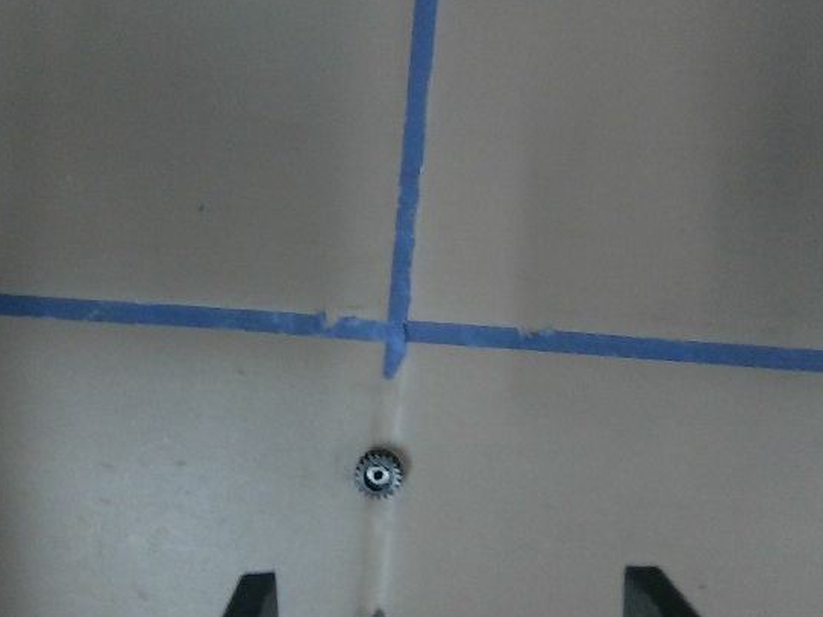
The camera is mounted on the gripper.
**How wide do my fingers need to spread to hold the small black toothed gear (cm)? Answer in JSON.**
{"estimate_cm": 2.3}

